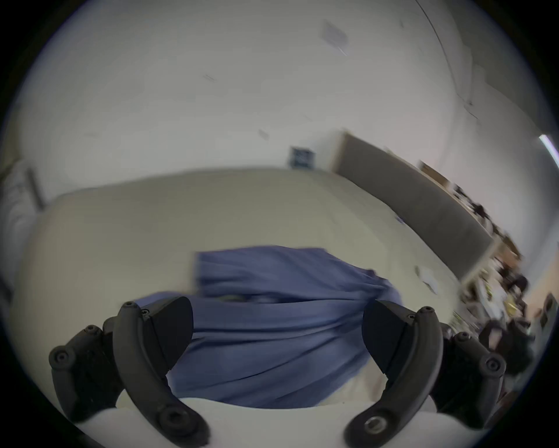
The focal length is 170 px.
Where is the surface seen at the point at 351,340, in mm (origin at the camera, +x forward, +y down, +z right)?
(292, 263, 163)

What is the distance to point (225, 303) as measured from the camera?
12.11 inches

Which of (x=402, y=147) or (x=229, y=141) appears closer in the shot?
(x=229, y=141)

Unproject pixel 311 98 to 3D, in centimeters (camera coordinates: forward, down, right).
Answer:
(79.7, -75.9, 19.3)

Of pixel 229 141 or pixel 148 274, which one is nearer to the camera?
pixel 148 274

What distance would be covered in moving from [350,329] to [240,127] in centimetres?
94.7

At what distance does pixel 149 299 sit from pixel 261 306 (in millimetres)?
250

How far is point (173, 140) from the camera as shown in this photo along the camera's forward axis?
627mm

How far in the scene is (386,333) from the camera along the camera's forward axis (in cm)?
6.0

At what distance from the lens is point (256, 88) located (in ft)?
2.114

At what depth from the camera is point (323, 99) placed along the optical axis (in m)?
0.822

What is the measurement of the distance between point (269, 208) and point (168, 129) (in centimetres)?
62.5

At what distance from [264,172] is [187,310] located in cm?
87.6

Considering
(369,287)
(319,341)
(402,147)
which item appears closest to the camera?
(319,341)

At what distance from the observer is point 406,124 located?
1.217m

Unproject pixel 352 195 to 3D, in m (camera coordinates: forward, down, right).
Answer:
(0.892, -0.169, 0.420)

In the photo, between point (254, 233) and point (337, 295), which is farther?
point (254, 233)

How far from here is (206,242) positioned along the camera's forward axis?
1.400 feet

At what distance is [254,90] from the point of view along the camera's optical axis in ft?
2.129

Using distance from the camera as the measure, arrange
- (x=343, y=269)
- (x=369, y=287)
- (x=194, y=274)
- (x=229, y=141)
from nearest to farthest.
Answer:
1. (x=194, y=274)
2. (x=369, y=287)
3. (x=343, y=269)
4. (x=229, y=141)

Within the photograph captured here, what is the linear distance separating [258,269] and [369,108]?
1.413 metres

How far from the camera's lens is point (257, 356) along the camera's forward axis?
0.242m

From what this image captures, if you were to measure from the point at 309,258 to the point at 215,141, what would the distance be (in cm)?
72.7
